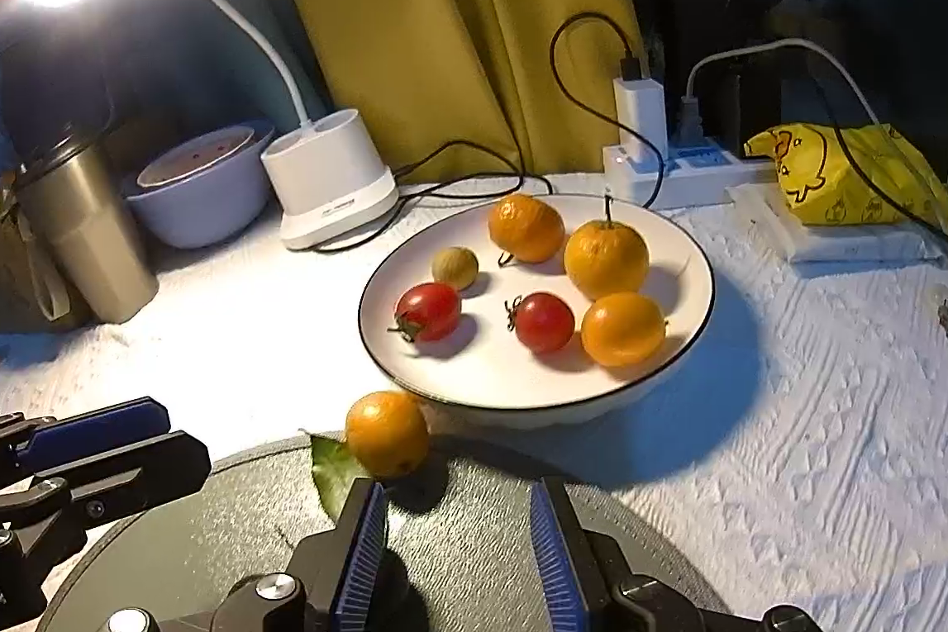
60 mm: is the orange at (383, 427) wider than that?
no
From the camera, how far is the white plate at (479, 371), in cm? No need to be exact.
about 24 cm
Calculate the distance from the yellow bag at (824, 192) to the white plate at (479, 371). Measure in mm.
about 224 mm
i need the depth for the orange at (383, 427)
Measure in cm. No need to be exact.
about 19 cm
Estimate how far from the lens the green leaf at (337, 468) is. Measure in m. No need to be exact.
about 0.21 m
